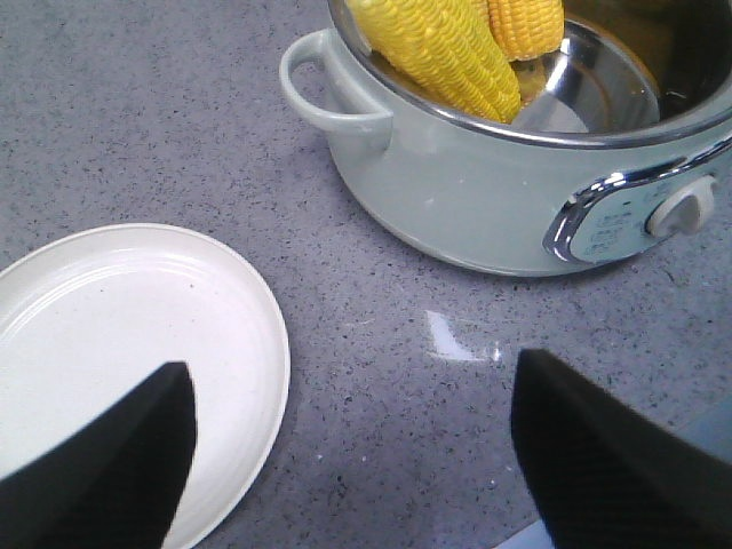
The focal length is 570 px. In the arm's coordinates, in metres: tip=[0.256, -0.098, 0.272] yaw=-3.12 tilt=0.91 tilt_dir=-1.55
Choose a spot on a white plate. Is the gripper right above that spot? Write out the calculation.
White plate: at (112, 302)
Going straight down, the gripper lands at: (347, 508)
Gap right in the image ≈ -0.141 m
Gap up in the image ≈ 0.112 m
Image right, in the arm's axes = (cos(yaw), sin(yaw)) = (cos(-3.12), sin(-3.12)) = (-1.000, -0.022)
Image up, in the arm's axes = (-sin(yaw), cos(yaw)) = (0.022, -1.000)
Move = gap right × image right + gap up × image up = -0.141 × (-1.000, -0.022) + 0.112 × (0.022, -1.000) = (0.143, -0.109) m
Goal = tip + move = (0.256, -0.098) + (0.143, -0.109) = (0.399, -0.207) m
Length of the move = √(0.143² + (-0.109)²) = 0.180 m
Lined up (within 0.02 m)? 0.180 ≥ 0.02, so no
